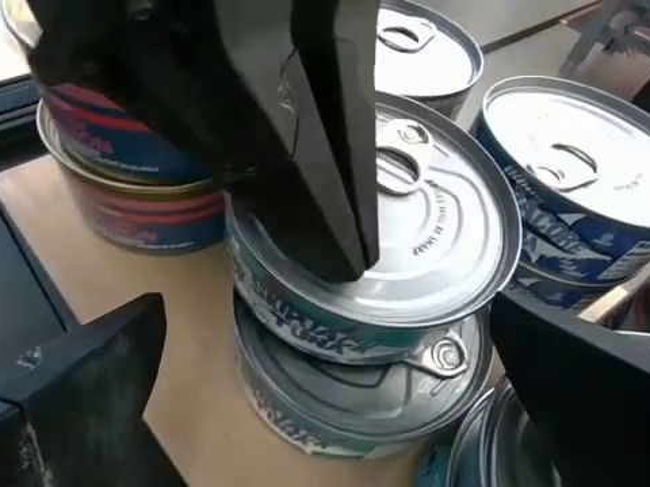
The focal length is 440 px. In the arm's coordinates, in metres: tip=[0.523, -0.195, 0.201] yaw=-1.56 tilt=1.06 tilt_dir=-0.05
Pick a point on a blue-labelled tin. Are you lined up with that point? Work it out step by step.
Blue-labelled tin: pixel (161, 221)
Going straight down, the gripper lands at: (341, 320)
Gap right in the picture ≈ -0.058 m
Gap up in the picture ≈ 0.054 m
Picture right, in the arm's axes = (cos(yaw), sin(yaw)) = (cos(-1.56), sin(-1.56)) = (0.011, -1.000)
Picture up, in the arm's axes = (-sin(yaw), cos(yaw)) = (1.000, 0.011)
Move = gap right * picture right + gap up * picture up = -0.058 * (0.011, -1.000) + 0.054 * (1.000, 0.011) = (0.053, 0.059) m
Target = tip + move = (0.523, -0.195) + (0.053, 0.059) = (0.576, -0.136) m
Distance to move = sqrt(0.053^2 + 0.059^2) = 0.079 m
Lined up (within 0.02 m)? 0.079 >= 0.02, so no
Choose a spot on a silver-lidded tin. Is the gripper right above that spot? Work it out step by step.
Silver-lidded tin: pixel (429, 54)
Going straight down, the gripper lands at: (341, 320)
Gap right in the picture ≈ 0.044 m
Gap up in the picture ≈ 0.128 m
Picture right, in the arm's axes = (cos(yaw), sin(yaw)) = (cos(-1.56), sin(-1.56)) = (0.011, -1.000)
Picture up, in the arm's axes = (-sin(yaw), cos(yaw)) = (1.000, 0.011)
Move = gap right * picture right + gap up * picture up = 0.044 * (0.011, -1.000) + 0.128 * (1.000, 0.011) = (0.128, -0.043) m
Target = tip + move = (0.523, -0.195) + (0.128, -0.043) = (0.651, -0.238) m
Distance to move = sqrt(0.128^2 + (-0.043)^2) = 0.135 m
Lined up (within 0.02 m)? 0.135 >= 0.02, so no
